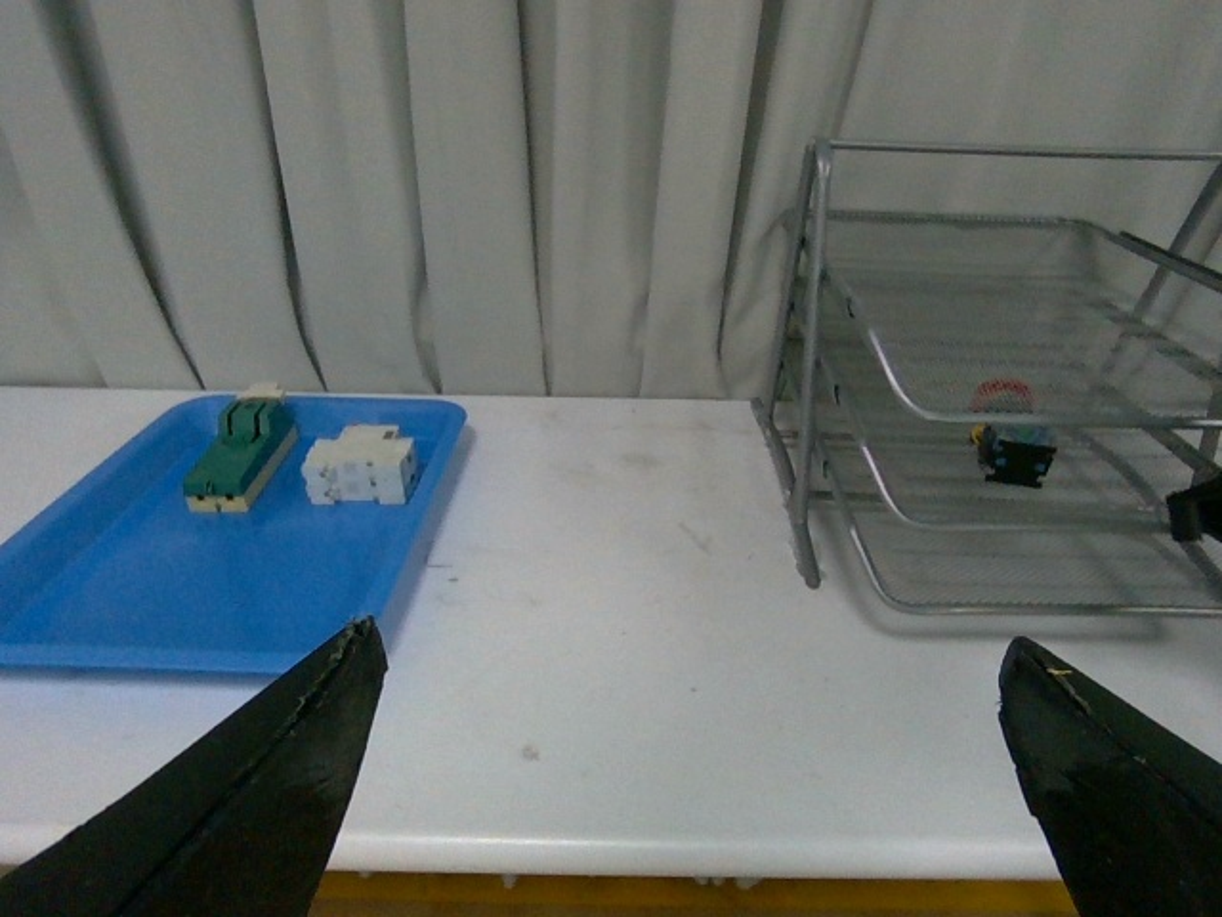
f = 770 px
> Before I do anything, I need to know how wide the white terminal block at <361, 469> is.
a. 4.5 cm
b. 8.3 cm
b
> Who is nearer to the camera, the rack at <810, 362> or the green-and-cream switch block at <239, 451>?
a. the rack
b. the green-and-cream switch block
a
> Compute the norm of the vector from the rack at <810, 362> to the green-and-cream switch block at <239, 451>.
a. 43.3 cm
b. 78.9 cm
a
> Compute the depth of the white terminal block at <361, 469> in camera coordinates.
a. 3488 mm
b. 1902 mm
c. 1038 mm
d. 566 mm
d
